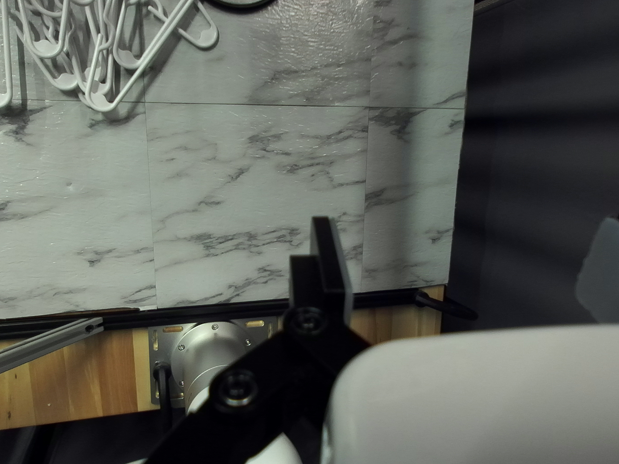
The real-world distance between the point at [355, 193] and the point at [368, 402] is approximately 63 cm.
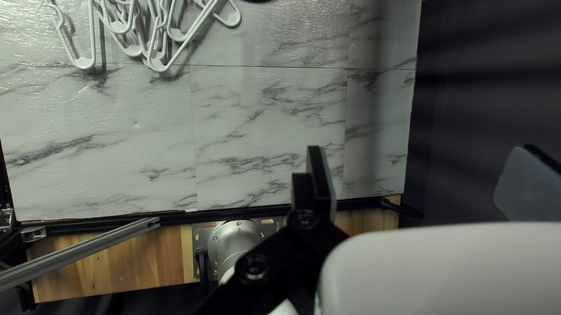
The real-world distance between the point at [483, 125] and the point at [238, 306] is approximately 75 cm.
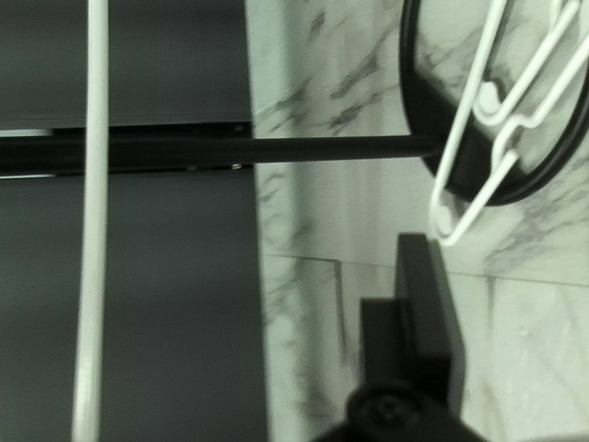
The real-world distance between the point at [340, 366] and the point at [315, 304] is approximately 6 cm.
